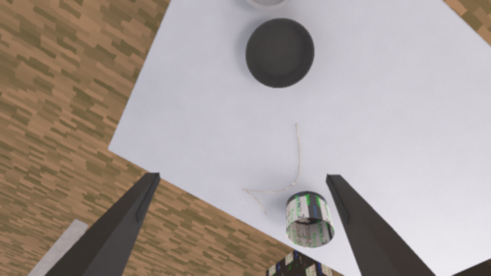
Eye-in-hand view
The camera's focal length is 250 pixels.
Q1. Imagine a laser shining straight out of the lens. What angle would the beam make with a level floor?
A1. roughly 58°

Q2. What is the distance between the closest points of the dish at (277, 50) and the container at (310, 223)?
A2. roughly 9 inches

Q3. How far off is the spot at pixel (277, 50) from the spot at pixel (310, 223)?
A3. roughly 15 inches

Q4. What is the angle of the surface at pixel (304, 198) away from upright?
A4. roughly 2°

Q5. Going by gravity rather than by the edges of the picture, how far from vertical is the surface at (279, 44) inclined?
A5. roughly 90°

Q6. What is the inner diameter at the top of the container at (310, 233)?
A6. roughly 3 inches

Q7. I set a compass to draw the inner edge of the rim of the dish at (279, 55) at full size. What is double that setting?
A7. roughly 4 inches

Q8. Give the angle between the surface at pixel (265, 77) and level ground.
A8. roughly 64°

